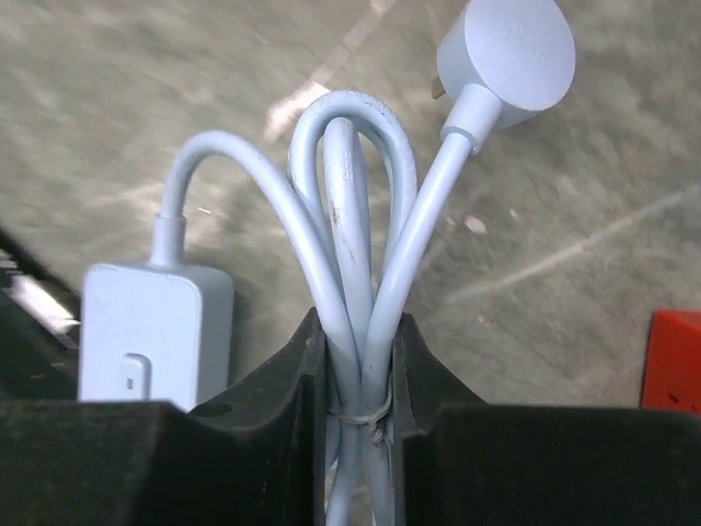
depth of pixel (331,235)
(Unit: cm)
12.8 centimetres
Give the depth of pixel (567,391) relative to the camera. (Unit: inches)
7.4 inches
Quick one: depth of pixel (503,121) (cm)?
13.3 centimetres
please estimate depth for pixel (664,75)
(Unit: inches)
6.8 inches
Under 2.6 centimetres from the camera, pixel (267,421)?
no
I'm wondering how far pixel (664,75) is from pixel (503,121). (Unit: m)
0.091 metres
